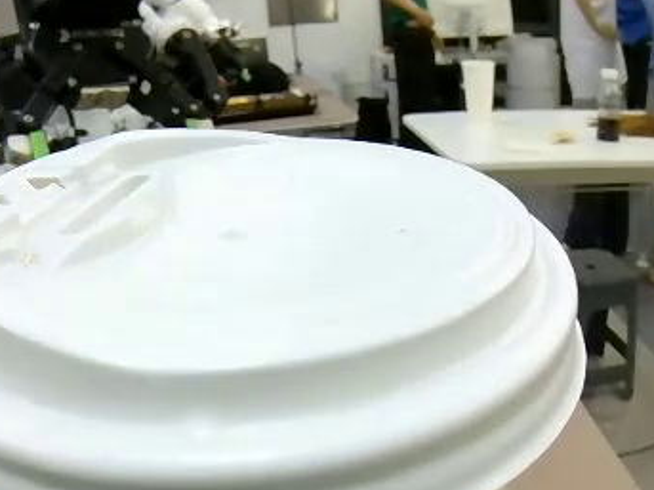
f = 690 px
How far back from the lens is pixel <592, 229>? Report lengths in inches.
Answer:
The depth is 119.7 in.
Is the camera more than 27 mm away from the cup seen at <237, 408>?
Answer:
Yes.
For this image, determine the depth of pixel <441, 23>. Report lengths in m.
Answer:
Estimated at 4.663 m.
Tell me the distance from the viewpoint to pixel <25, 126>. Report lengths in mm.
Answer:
Its depth is about 339 mm.
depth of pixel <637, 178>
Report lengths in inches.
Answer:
59.9 in from the camera.
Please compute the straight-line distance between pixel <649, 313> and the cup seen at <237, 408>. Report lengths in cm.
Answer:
That's roughly 299.0 cm.
